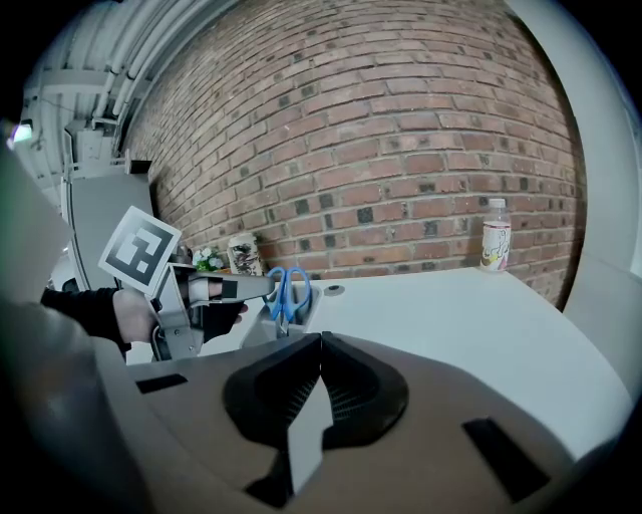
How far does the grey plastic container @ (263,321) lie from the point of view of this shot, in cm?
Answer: approximately 20.6 cm
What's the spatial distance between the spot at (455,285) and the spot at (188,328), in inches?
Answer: approximately 18.4 in
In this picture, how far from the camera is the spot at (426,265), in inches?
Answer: approximately 15.1 in
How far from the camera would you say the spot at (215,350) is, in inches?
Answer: approximately 9.2 in
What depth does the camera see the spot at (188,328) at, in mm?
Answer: approximately 114 mm
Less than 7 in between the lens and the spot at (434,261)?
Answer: no
